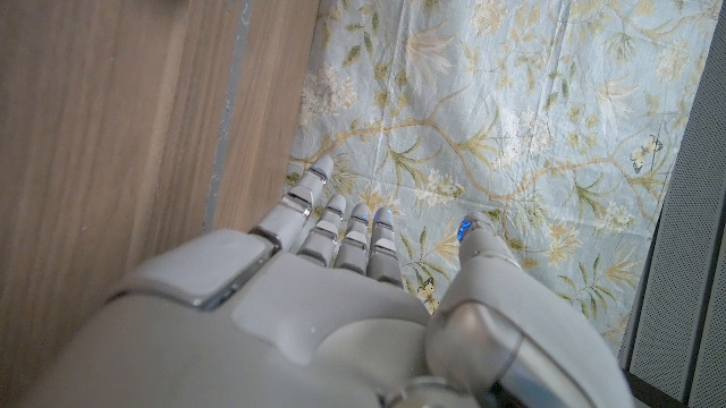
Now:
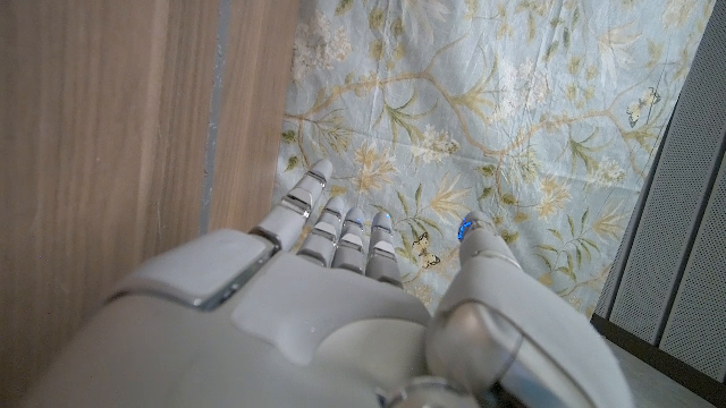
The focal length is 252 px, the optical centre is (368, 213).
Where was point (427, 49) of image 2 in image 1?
[430, 98]
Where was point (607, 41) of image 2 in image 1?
[605, 92]
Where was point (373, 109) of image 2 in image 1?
[378, 153]
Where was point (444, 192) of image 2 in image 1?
[449, 236]
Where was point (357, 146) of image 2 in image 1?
[361, 189]
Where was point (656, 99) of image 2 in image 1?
[658, 146]
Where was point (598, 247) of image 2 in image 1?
[613, 295]
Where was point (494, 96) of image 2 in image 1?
[497, 143]
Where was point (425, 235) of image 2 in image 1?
[431, 280]
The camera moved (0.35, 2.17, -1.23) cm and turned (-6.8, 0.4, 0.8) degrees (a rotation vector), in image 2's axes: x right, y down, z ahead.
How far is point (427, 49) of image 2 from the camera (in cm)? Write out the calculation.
Same point in image 1: (430, 98)
Lens distortion: small, but non-square pixels can throw off triangulation
Depth by eye ≈ 49.1 cm
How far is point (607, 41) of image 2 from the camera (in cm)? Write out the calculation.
Same point in image 1: (605, 92)
Lens distortion: small, but non-square pixels can throw off triangulation
Depth by eye ≈ 53.1 cm
